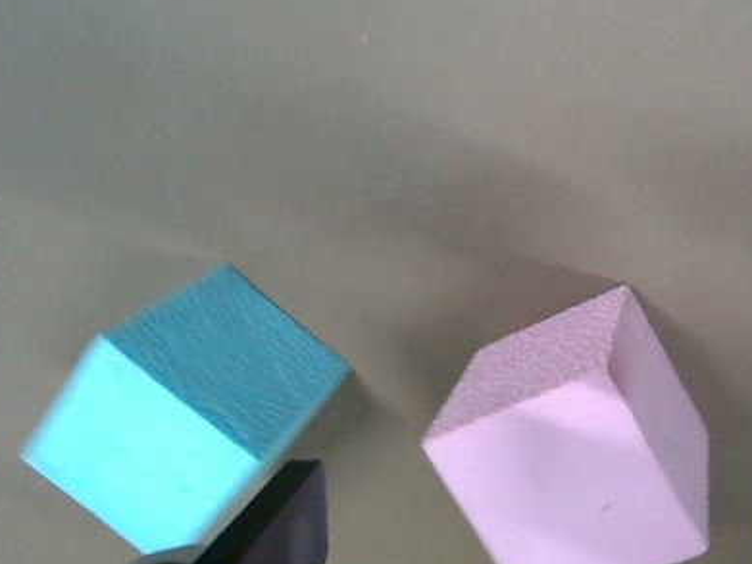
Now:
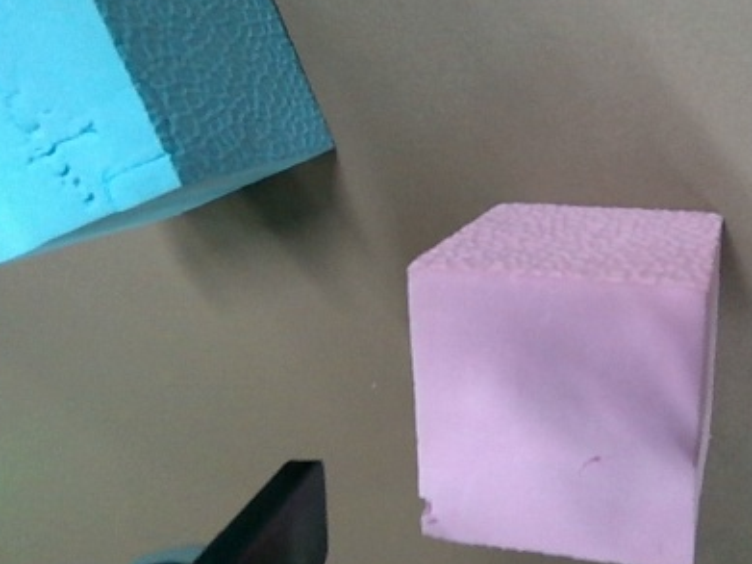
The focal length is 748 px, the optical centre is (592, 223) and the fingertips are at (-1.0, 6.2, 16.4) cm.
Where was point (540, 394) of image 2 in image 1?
[549, 482]
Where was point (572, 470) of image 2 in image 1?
[595, 521]
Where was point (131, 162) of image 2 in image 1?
[220, 461]
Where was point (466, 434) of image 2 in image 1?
[517, 531]
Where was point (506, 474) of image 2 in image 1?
[556, 544]
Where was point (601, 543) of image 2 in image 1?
[639, 559]
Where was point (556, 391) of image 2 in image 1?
[558, 475]
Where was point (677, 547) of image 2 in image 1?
[690, 538]
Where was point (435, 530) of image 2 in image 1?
out of view
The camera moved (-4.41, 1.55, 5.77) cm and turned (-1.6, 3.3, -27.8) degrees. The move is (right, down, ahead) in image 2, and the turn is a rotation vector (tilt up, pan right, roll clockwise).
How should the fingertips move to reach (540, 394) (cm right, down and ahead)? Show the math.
Same point in image 1: (549, 482)
Lens distortion: small
With the camera's turn undone = (549, 482) rotated by (1.6, -3.3, 27.8) degrees = (397, 402)
Parallax in x = 397 - 540 = -143 px
Pixels from centre = 397 - 592 = -195 px
Depth = (focal length · move right - pixels from centre · move ahead) / parallax = (748 · (-4.41) - (-195) · 5.77) / (-143) = (-3298.68 - (-1125.15)) / (-143) = -2173.53 / (-143) = 15.2 cm
Right of the camera = (x - centre x) · depth / focal length = (540 - 592) · 15.2 / 748 = -1.1 cm
Down from the camera = (y - centre y) · depth / focal length = (394 - 223) · 15.2 / 748 = 3.5 cm
Offset = (right, down, depth) - fingertips = (-1.1, 3.5, 15.2) - (-1.0, 6.2, 16.4) = (-0.1, -2.7, -1.2) cm
Would the fingertips close on that exact spot? no
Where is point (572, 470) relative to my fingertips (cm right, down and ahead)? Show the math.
Same point in image 1: (595, 521)
Lens distortion: small
With the camera's turn undone = (595, 521) rotated by (1.6, -3.3, 27.8) degrees = (420, 457)
Parallax in x = 420 - 572 = -152 px
Pixels from centre = 420 - 592 = -172 px
Depth = (focal length · move right - pixels from centre · move ahead) / parallax = (748 · (-4.41) - (-172) · 5.77) / (-152) = (-3298.68 - (-992.44)) / (-152) = -2306.24 / (-152) = 15.2 cm
Right of the camera = (x - centre x) · depth / focal length = (572 - 592) · 15.2 / 748 = -0.4 cm
Down from the camera = (y - centre y) · depth / focal length = (470 - 223) · 15.2 / 748 = 5.0 cm
Offset = (right, down, depth) - fingertips = (-0.4, 5.0, 15.2) - (-1.0, 6.2, 16.4) = (0.6, -1.2, -1.2) cm
Would the fingertips close on that exact spot? maybe
